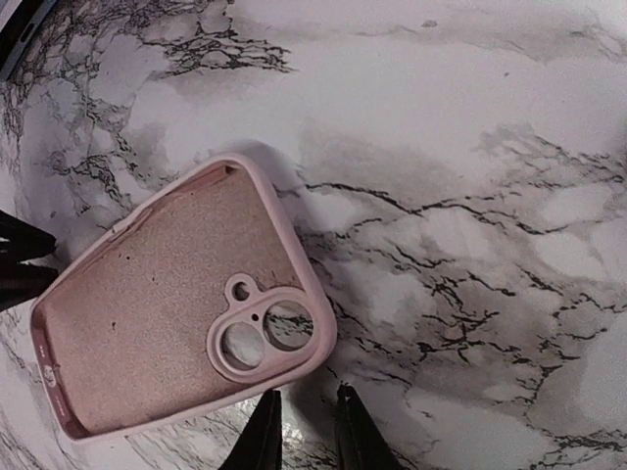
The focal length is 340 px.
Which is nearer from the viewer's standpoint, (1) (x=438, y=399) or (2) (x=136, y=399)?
(1) (x=438, y=399)

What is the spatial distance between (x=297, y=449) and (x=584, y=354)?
0.328 feet

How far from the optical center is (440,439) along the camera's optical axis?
0.284ft

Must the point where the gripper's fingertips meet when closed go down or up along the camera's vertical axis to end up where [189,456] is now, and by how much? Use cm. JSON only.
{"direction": "down", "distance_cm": 3.8}

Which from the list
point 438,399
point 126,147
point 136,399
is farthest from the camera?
point 126,147

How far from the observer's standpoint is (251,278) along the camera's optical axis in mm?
107

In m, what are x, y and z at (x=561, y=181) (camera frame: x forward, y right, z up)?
(0.085, 0.081, 0.016)

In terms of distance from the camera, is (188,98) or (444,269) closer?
(444,269)

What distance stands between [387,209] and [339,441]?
0.244 ft

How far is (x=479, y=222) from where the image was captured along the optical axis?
92mm

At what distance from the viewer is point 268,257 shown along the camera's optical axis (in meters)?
0.106

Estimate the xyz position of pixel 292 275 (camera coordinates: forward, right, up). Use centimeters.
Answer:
(10.4, -0.4, -1.3)

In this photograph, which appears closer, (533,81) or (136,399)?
(533,81)

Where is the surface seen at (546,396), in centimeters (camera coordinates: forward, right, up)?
(7.9, 7.5, -5.1)

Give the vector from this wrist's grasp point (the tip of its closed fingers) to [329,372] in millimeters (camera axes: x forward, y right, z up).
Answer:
(6, 6, 8)

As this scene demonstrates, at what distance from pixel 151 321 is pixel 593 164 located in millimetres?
167

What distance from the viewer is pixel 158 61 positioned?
138 mm

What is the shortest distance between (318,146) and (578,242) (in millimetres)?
91

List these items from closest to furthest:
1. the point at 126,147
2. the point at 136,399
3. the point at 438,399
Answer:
1. the point at 438,399
2. the point at 136,399
3. the point at 126,147

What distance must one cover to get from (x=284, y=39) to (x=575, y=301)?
0.457 ft

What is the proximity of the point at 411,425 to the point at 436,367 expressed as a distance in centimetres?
2.0

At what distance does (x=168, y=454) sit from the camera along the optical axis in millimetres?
112

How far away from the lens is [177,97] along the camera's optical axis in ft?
0.427

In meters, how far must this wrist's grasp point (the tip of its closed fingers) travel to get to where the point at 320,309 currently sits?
0.030

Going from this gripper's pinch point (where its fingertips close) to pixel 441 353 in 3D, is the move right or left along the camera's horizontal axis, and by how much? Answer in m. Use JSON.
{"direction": "right", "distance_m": 0.039}

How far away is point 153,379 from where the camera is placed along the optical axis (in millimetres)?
114

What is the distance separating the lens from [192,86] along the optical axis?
0.129 m
